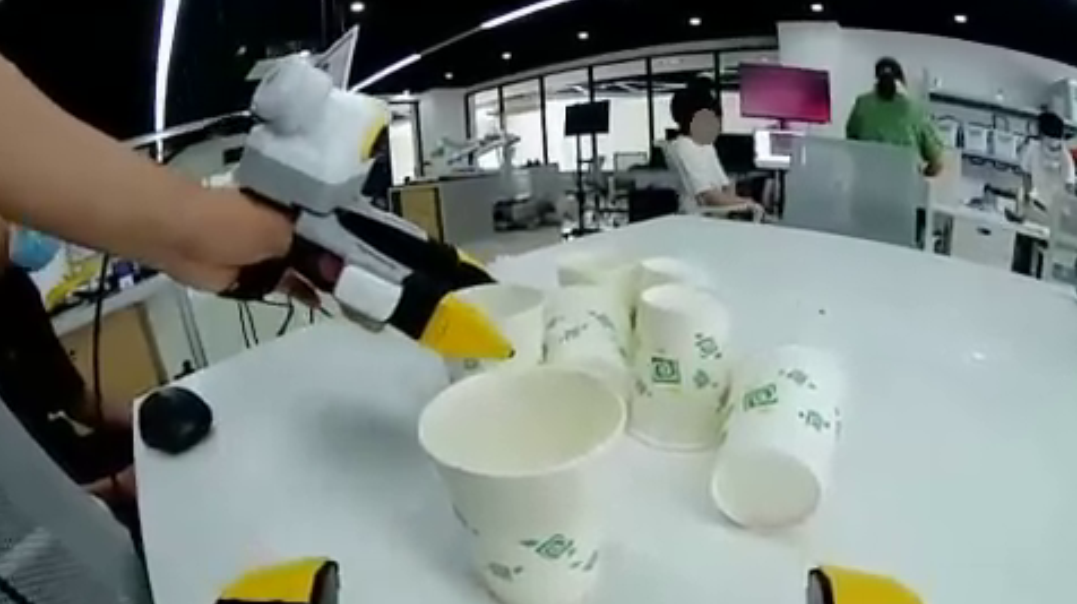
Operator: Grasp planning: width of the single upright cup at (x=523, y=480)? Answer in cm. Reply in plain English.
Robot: roughly 5.4 centimetres
